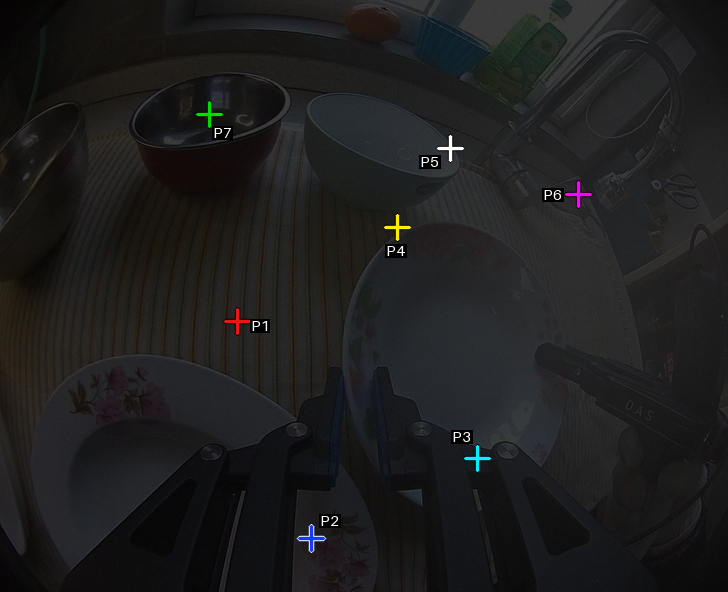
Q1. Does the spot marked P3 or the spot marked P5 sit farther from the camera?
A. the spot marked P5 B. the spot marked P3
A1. A

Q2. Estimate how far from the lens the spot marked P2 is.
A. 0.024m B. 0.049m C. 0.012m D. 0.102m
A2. D

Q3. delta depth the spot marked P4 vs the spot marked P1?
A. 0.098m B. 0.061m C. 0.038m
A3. B

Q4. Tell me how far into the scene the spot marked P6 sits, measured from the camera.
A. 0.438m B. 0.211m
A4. A

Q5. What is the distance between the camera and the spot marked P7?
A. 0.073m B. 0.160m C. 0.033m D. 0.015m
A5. B

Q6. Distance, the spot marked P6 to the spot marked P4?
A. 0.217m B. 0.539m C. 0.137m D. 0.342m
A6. B

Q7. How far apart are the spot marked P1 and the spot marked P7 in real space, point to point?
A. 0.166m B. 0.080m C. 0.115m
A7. A

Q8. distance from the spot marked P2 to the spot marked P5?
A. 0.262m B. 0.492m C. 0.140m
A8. A

